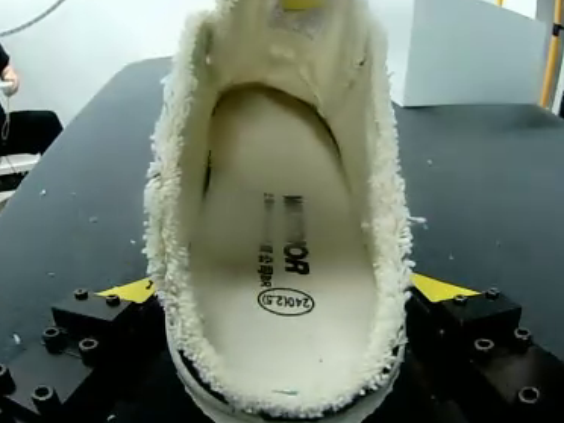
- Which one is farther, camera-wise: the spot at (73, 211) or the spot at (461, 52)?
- Depth comparison of the spot at (73, 211) and the spot at (461, 52): the farther is the spot at (461, 52).
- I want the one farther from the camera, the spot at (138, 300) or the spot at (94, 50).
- Of the spot at (138, 300) and the spot at (94, 50), the more distant from the viewpoint is the spot at (94, 50).
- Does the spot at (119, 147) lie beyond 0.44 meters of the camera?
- No.
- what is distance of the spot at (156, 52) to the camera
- The spot at (156, 52) has a depth from the camera of 1.200 meters.
